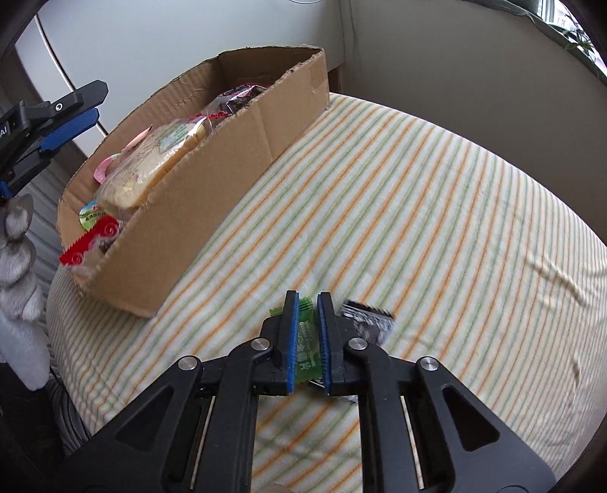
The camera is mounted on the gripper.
Question: Please estimate how far the spot at (387, 316) lies from the spot at (133, 346). Report lengths in m.
Answer: 0.171 metres

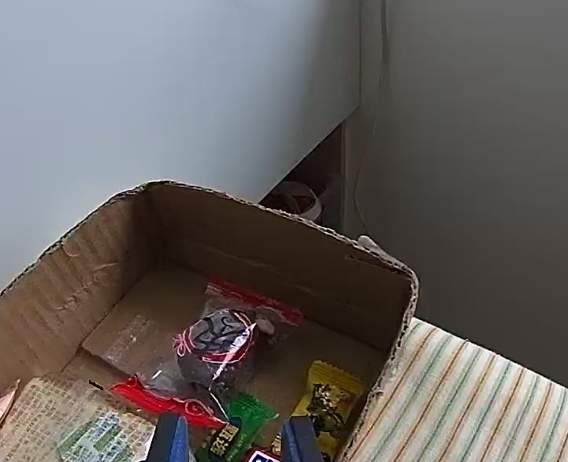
Question: Please estimate how far the spot at (203, 322) lies from the spot at (461, 131). Report lengths in m.
Answer: 0.518 metres

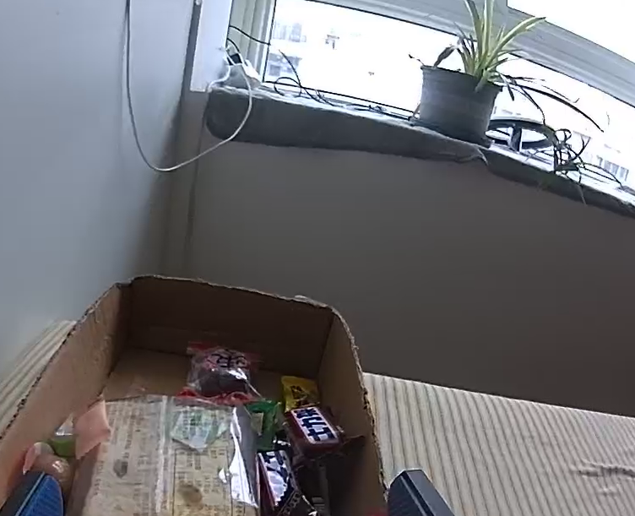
Question: Please estimate how far the spot at (116, 16) lies from the spot at (486, 165). Report lengths in m.
Answer: 0.585 metres

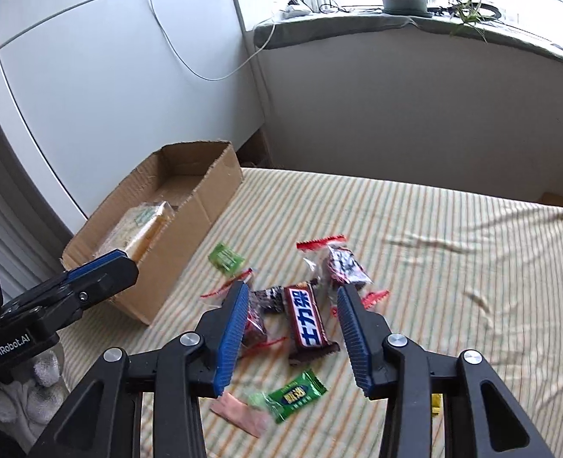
Question: Please estimate how far the spot at (252, 257) lies from the spot at (162, 130). Report lengths in m.
Answer: 0.380 metres

